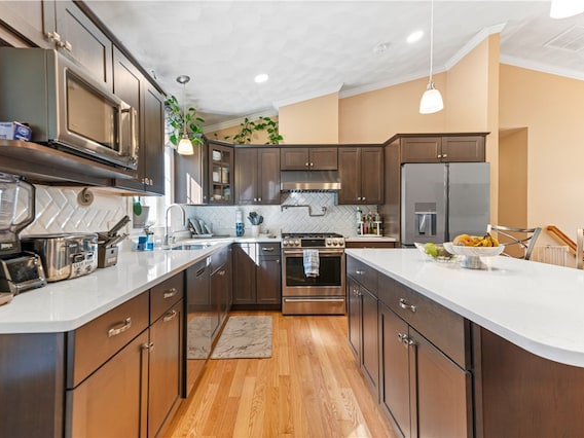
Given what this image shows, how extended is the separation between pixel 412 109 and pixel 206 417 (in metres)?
4.69

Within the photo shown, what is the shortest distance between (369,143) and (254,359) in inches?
135

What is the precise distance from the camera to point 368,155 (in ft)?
12.3

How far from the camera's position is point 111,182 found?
4.99 ft

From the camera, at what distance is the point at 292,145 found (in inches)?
146

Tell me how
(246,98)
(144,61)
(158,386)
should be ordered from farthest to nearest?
1. (246,98)
2. (144,61)
3. (158,386)

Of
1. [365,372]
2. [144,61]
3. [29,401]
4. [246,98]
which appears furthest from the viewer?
[246,98]

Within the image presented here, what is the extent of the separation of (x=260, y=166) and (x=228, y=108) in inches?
42.1

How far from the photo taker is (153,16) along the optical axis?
6.60 ft

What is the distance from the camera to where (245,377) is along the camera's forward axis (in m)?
1.96

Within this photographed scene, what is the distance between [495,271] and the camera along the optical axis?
4.25ft

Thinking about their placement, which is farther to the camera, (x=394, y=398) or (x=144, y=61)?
(x=144, y=61)

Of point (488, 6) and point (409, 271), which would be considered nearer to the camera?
point (409, 271)

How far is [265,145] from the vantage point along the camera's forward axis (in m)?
3.72

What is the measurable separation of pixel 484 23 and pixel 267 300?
4.31m

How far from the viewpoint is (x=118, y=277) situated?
1.20 m

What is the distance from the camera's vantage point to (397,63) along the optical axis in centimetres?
362

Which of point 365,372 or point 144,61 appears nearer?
point 365,372

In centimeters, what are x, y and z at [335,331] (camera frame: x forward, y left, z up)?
(284, -47, -124)

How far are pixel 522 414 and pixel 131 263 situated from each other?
1899 mm

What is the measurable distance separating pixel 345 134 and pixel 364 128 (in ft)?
1.02

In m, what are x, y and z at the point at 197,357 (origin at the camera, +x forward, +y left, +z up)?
(1.81, 0.69, -1.00)

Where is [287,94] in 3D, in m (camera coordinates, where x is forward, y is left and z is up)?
(3.78, 0.08, 1.85)
